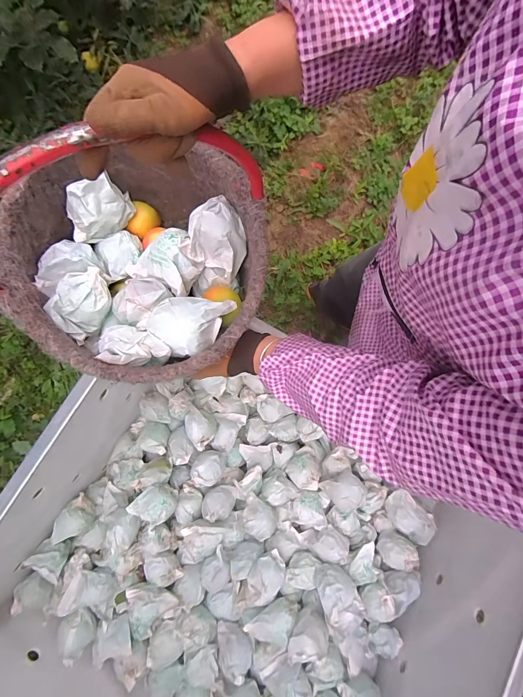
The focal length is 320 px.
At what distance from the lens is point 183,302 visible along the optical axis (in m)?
0.478

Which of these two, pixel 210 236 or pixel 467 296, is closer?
pixel 467 296

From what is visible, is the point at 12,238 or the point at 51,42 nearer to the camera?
the point at 12,238

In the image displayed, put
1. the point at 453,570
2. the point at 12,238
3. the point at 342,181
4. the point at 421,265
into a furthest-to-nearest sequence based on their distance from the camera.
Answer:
the point at 342,181
the point at 453,570
the point at 12,238
the point at 421,265

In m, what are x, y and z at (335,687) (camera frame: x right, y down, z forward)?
(0.195, 0.888, 0.846)

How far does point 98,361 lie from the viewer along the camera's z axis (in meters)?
0.435

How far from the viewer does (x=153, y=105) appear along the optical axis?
257 mm

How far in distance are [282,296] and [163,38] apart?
1.486 meters

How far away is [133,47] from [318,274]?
1440mm

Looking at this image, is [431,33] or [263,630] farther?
[263,630]

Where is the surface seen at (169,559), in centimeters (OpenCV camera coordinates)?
(-26.6, 61.4, 94.0)

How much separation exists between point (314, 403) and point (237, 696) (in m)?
0.952

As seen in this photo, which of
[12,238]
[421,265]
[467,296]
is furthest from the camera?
[12,238]

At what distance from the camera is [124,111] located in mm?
249

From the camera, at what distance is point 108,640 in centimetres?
88.2

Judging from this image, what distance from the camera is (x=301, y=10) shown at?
0.855ft

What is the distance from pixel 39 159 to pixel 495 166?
0.332 metres

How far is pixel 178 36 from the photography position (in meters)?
1.641

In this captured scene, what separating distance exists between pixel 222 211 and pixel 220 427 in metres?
0.689

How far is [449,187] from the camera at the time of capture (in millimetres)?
186

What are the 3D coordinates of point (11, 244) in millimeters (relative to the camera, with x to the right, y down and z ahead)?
(-349, -145, 452)

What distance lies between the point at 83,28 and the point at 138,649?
8.372 ft

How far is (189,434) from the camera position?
0.988m
